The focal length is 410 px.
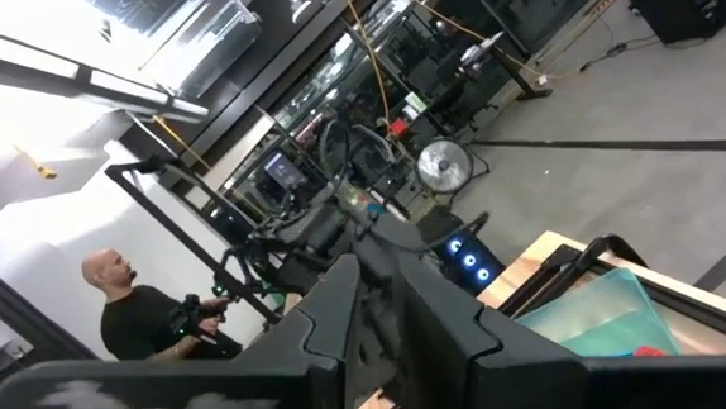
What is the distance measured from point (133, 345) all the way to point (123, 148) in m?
3.15

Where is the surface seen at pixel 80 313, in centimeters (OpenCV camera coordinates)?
(-234.6, 90.3, 328.8)

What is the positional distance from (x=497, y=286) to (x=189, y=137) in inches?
168.18

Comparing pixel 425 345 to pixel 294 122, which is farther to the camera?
pixel 294 122

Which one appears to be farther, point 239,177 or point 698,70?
point 239,177

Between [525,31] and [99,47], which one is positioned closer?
[99,47]

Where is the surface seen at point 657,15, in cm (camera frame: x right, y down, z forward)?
(208.8, -133.9, 300.2)

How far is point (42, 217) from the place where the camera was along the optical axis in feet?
10.94

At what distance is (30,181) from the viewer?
3.08 metres

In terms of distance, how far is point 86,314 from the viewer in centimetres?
330.1

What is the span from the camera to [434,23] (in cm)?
462.3

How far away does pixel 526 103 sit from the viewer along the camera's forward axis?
4.56 meters

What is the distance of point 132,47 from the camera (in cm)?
297.8

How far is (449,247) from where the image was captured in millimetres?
2308

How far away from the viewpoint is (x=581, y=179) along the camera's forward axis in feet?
8.69

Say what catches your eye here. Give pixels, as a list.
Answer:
- person (146,313)

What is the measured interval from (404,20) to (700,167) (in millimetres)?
3356

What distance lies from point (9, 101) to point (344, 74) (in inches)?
117.02
